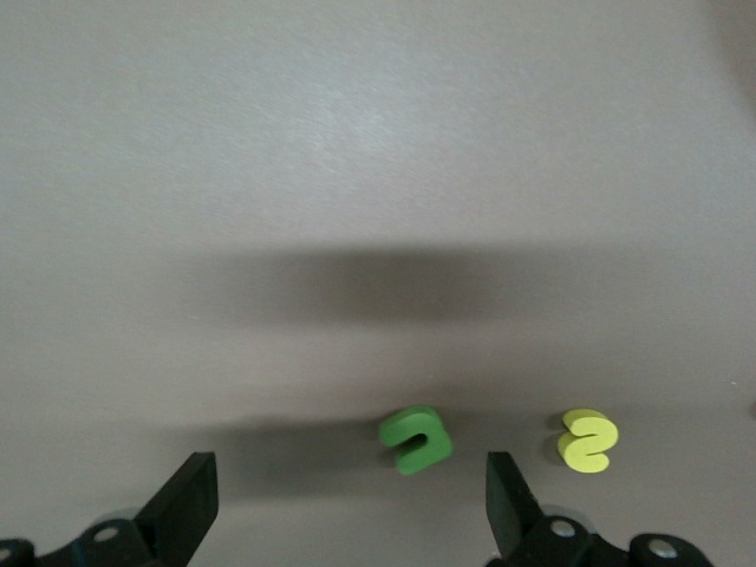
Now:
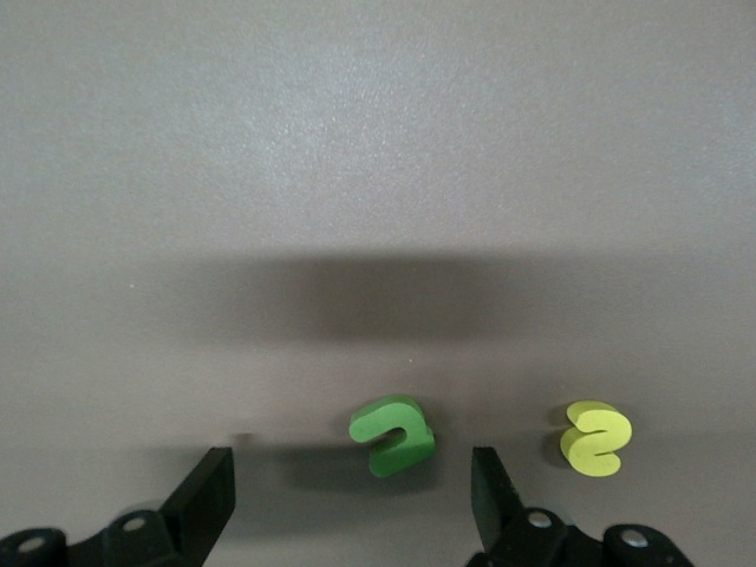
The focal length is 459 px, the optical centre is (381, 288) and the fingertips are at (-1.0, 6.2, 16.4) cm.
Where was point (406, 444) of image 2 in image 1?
[428, 448]
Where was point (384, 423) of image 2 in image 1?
[409, 430]
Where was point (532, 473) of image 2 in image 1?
[534, 470]
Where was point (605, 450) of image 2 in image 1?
[595, 451]
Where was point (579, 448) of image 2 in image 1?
[573, 449]
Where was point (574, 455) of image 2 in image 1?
[569, 455]
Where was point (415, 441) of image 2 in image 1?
[435, 444]
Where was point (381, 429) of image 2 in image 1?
[406, 435]
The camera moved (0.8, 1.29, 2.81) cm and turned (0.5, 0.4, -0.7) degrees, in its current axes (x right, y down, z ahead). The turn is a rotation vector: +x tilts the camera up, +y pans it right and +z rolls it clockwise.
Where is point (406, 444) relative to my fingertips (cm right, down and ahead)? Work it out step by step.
In image 1: (428, 448)
Lens distortion: small
Without the rotation = (428, 448) rotated by (-0.5, -0.4, 0.7) degrees = (423, 453)
Disparity in x = 423 - 406 = 17 px
Pixels from centre = 423 - 381 = 42 px
Depth = (focal length × move right - pixels from centre × move ahead) / disparity = (459 × 0.8 - 42 × 2.81) / 17 = (367.2 - 118.02) / 17 = 249.18 / 17 = 14.7 cm
Right of the camera = (x - centre x) × depth / focal length = (406 - 381) × 14.7 / 459 = 0.8 cm
Down from the camera = (y - centre y) × depth / focal length = (444 - 288) × 14.7 / 459 = 5.0 cm
Offset = (right, down, depth) - fingertips = (0.8, 5.0, 14.7) - (-1.0, 6.2, 16.4) = (1.8, -1.2, -1.7) cm
If I closed now, would that point be between the fingertips? maybe
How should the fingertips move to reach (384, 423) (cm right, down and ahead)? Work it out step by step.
In image 1: (409, 430)
Lens distortion: small
Without the rotation = (409, 430) rotated by (-0.5, -0.4, 0.7) degrees = (404, 435)
Disparity in x = 404 - 384 = 20 px
Pixels from centre = 404 - 381 = 23 px
Depth = (focal length × move right - pixels from centre × move ahead) / disparity = (459 × 0.8 - 23 × 2.81) / 20 = (367.2 - 64.63) / 20 = 302.57 / 20 = 15.1 cm
Right of the camera = (x - centre x) × depth / focal length = (384 - 381) × 15.1 / 459 = 0.1 cm
Down from the camera = (y - centre y) × depth / focal length = (423 - 288) × 15.1 / 459 = 4.4 cm
Offset = (right, down, depth) - fingertips = (0.1, 4.4, 15.1) - (-1.0, 6.2, 16.4) = (1.1, -1.8, -1.3) cm
If I closed now, would that point be between the fingertips? no
